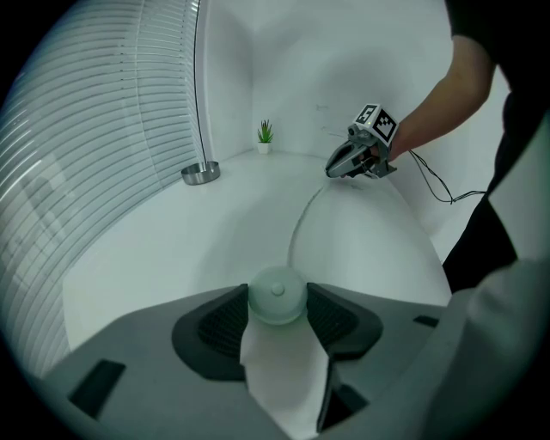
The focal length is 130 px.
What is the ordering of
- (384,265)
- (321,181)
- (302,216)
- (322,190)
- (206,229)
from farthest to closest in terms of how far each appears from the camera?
(321,181) > (322,190) > (302,216) > (206,229) > (384,265)

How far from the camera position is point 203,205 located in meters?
0.23

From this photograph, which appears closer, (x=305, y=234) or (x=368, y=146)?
(x=305, y=234)

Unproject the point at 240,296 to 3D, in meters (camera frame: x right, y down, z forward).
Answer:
(-0.025, 0.054, 0.081)

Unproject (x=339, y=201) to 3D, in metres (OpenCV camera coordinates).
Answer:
(0.127, -0.037, 0.244)

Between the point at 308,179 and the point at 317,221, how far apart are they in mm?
161

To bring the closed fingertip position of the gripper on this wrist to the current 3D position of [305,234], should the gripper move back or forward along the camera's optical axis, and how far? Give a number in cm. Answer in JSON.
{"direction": "forward", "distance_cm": 6.8}

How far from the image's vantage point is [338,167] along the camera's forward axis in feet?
0.85

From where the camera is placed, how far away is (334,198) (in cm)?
25.1

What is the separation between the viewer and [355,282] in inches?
4.84

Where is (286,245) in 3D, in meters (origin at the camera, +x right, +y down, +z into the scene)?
(0.014, 0.033, 0.163)

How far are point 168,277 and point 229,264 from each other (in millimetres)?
79

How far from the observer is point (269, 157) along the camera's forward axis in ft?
1.53

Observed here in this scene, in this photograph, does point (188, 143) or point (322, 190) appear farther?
point (188, 143)

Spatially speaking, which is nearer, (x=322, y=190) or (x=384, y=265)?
(x=384, y=265)

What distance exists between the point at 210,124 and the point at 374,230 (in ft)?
1.68

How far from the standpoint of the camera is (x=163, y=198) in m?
0.25

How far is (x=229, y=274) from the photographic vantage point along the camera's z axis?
0.429ft

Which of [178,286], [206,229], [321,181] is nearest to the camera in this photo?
[178,286]

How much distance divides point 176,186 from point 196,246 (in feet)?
0.76

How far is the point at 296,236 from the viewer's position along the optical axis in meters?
0.17

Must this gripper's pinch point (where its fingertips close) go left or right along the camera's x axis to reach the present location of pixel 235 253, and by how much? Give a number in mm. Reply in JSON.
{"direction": "left", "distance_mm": 56}

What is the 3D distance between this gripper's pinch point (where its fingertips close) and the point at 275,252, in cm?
4.8

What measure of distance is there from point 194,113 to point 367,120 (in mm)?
452

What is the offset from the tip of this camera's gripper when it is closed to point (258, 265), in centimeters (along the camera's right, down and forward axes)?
(-2.8, -0.2, 3.1)

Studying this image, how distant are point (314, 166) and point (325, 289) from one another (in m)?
0.41

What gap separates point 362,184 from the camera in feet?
1.05
